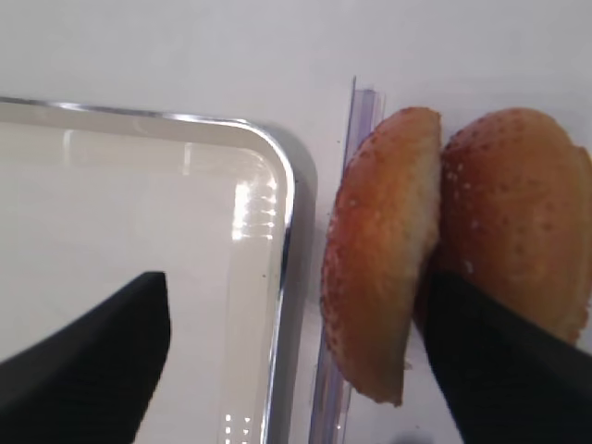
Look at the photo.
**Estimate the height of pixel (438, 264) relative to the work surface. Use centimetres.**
7.7 cm

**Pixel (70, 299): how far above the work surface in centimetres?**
0.0 cm

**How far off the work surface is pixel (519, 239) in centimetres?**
9.5 cm

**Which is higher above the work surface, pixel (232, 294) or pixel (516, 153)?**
Pixel (516, 153)

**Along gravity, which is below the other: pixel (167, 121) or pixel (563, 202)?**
Pixel (167, 121)

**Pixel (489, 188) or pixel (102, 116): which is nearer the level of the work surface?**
Pixel (102, 116)

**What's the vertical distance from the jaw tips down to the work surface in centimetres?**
9.4 cm

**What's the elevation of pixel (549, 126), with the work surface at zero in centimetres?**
7.8 cm

